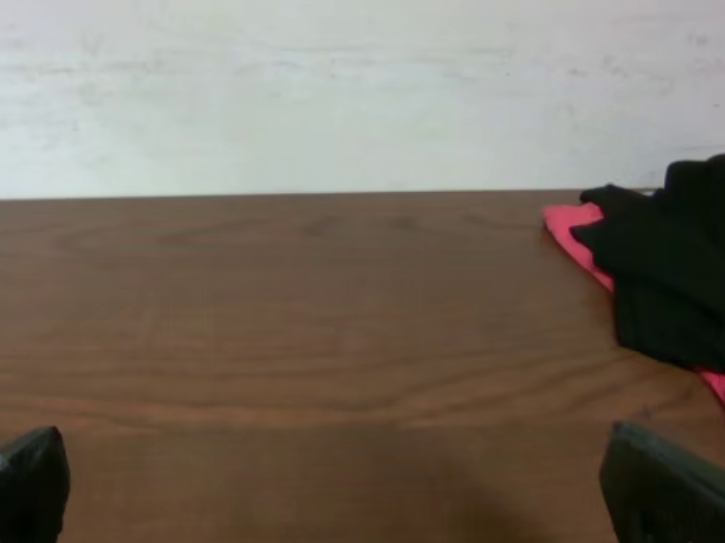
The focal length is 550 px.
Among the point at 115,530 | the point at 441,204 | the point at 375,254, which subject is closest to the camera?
the point at 115,530

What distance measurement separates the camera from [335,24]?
0.51 metres

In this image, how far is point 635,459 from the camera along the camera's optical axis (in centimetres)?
8.6

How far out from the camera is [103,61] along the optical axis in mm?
515

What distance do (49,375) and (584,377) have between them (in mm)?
352

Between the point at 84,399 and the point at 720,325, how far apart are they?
1.323 feet

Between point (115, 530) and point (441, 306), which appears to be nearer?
point (115, 530)

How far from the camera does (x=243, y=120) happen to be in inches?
21.70

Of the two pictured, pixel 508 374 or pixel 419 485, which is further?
pixel 508 374

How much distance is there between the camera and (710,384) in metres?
0.36

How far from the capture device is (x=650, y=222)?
44.8 cm

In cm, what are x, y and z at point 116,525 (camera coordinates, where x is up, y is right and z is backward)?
(-12.5, -12.1, -26.1)

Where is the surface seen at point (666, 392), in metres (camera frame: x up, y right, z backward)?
(-0.077, 0.192, -0.356)

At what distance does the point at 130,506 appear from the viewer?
0.27 meters

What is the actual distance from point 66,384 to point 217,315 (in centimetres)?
11.4

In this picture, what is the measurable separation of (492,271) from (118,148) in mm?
397

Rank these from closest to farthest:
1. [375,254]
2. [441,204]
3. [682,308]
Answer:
[682,308] → [375,254] → [441,204]

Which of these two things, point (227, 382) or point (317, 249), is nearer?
point (227, 382)

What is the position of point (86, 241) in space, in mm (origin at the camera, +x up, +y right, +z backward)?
(29, -262, -501)

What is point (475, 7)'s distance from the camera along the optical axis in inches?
20.13

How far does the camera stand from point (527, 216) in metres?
0.57

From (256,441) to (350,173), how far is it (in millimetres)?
346

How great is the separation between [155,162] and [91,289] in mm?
188
